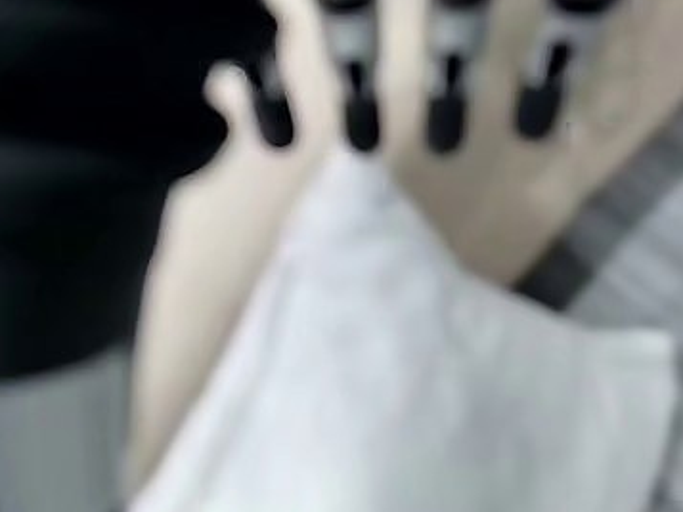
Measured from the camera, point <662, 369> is 522 millimeters away.
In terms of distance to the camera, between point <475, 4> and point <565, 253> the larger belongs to point <565, 253>.
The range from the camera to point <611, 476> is 495 millimeters.
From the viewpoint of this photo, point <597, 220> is 624 millimeters away.
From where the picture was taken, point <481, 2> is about 135 millimeters away.
